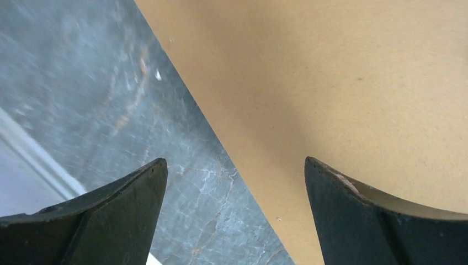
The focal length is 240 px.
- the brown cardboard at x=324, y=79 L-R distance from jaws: 0.079 meters right.
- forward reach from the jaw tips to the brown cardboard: 0.089 meters.
